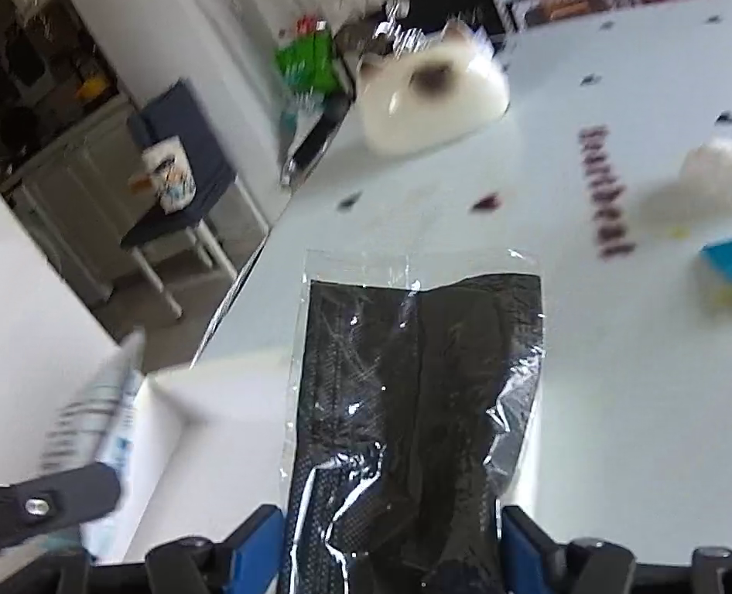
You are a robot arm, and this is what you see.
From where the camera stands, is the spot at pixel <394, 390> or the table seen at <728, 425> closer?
the spot at pixel <394, 390>
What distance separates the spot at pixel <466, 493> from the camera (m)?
0.139 meters
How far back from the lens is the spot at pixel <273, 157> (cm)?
222.4 centimeters
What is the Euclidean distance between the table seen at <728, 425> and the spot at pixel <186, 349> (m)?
2.043 meters
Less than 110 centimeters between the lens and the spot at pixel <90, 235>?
no
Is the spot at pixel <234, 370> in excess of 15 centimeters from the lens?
yes
